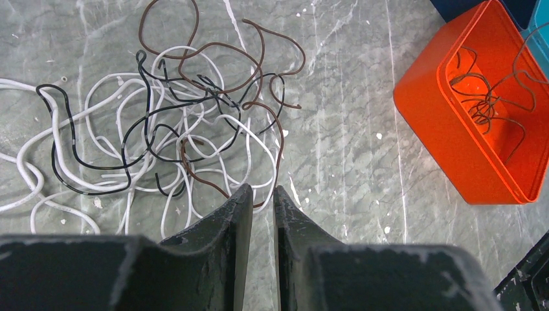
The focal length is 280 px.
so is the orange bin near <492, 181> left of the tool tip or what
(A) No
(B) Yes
A

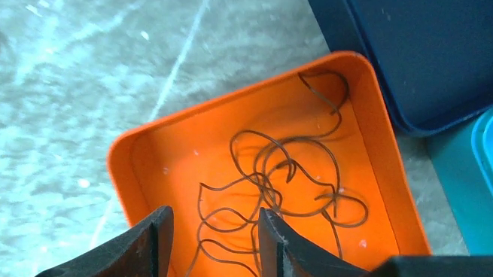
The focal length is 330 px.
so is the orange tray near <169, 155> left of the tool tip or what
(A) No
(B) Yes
B

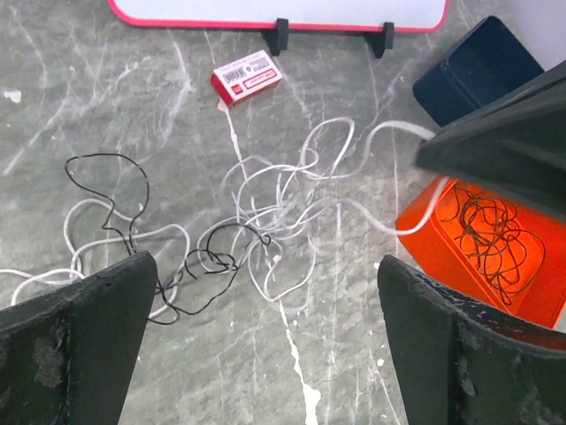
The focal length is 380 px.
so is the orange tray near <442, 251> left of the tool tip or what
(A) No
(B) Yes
A

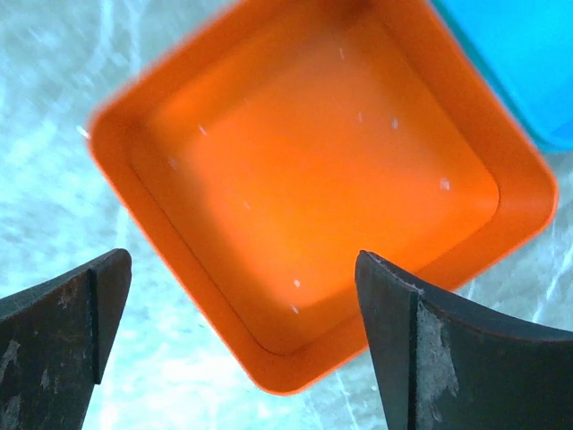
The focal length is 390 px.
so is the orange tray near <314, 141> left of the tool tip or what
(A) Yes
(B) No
B

